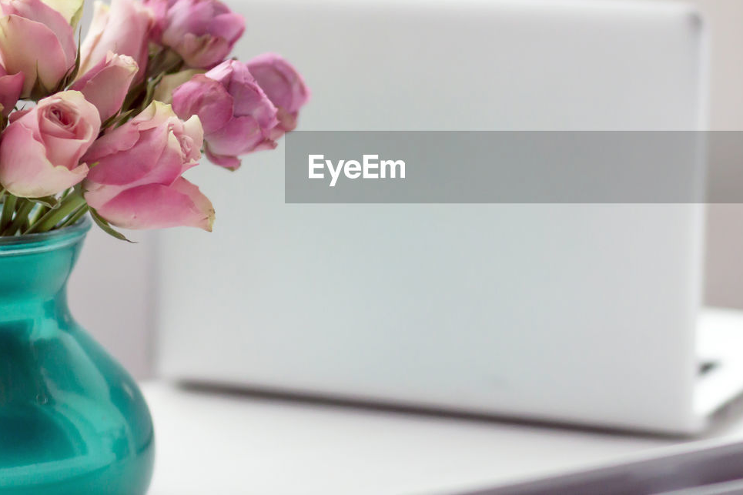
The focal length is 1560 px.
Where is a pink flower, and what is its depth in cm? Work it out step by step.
Position in the image: (148, 172)
Opposite edges: (145, 228), (153, 102)
Apparent span = sqrt((153 - 145)^2 + (228 - 102)^2) = 126 px
Actual span ≈ 5.2 cm
Distance = focal length * actual span / apparent span = 1560 * 5.2 / 126 = 64.4 cm
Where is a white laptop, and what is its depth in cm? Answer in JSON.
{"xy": [463, 262], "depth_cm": 88.2}
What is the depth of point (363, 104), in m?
0.88
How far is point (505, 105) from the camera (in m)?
0.87
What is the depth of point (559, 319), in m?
0.87
